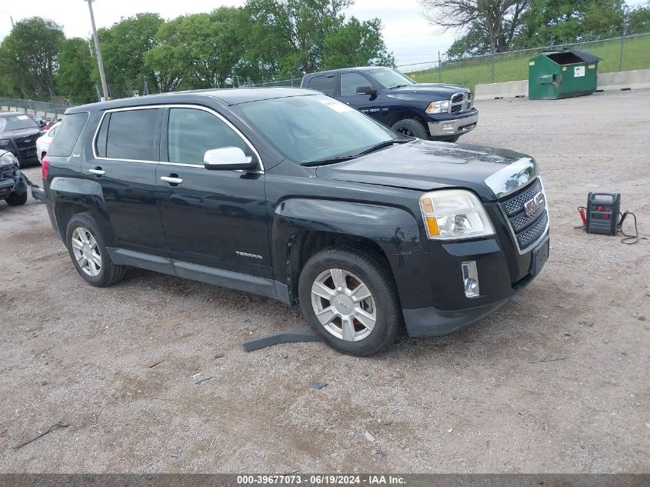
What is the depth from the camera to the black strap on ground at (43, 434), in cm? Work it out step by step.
Edge pixels: (12, 448), (68, 423)
Physical span across the line of sight: about 38.3 cm
Apparent span = sqrt((68 - 12)^2 + (448 - 423)^2) = 61 px
Focal length: about 580 px
Depth = focal length * physical span / apparent span = 580 * 38.3 / 61 = 364.2 cm
